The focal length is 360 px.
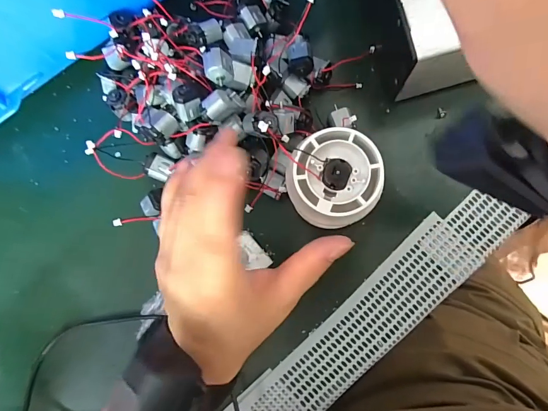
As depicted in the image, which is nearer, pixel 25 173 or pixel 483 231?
pixel 483 231

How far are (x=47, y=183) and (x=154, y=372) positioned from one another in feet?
0.782

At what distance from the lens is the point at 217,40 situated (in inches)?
11.03

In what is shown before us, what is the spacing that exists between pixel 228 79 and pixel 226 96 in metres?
0.013

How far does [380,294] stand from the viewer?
0.284 m

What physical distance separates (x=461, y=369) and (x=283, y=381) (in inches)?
6.18

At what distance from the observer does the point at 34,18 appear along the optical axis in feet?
0.854

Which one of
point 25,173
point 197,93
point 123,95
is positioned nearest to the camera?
point 197,93

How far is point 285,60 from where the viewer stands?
0.280 m

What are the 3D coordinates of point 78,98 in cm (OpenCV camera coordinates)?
(-17.1, -9.5, 32.6)

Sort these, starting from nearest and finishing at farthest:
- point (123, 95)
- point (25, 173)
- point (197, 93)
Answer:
point (197, 93), point (123, 95), point (25, 173)

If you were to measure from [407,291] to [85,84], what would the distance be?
1.070 ft

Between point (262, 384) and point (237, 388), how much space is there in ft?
0.088

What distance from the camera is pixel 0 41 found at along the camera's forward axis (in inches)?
10.24

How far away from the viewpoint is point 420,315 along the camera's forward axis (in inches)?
10.86

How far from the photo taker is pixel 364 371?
277 mm

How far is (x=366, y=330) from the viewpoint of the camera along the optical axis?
0.282 meters

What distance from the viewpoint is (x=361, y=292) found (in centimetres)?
28.5

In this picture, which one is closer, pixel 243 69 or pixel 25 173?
pixel 243 69

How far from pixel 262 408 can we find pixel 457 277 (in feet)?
0.615

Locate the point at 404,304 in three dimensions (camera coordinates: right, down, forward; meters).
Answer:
(0.105, 0.080, 0.280)

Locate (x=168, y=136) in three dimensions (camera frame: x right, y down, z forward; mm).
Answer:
(-79, -52, 274)
